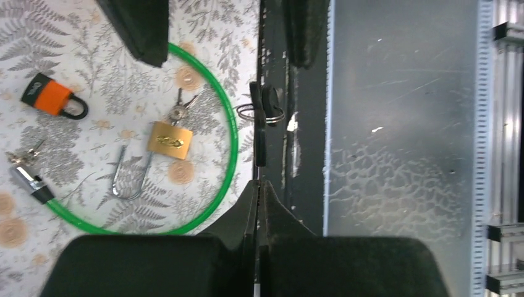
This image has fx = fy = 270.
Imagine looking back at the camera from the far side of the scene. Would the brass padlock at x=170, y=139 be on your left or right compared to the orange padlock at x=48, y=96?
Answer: left
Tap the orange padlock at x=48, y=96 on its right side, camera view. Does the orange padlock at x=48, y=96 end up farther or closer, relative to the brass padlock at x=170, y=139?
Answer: farther
